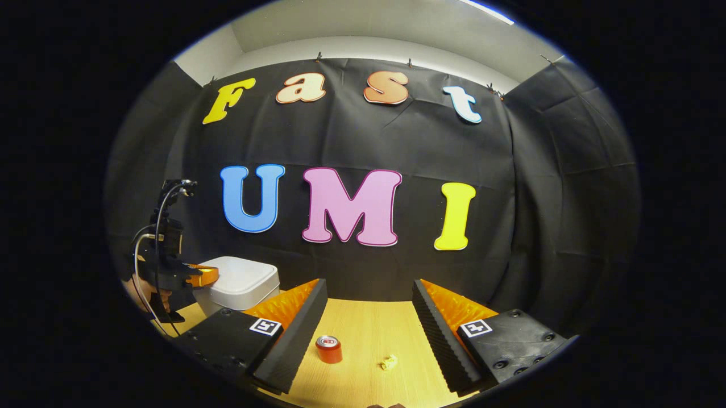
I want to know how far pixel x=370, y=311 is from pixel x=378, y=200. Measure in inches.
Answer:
18.8
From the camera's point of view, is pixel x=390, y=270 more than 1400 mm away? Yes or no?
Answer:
no
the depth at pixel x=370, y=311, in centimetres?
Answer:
58.3
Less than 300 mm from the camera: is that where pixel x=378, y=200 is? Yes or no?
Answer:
no
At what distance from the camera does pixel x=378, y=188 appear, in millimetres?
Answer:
589
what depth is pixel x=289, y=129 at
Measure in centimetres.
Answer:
59.6
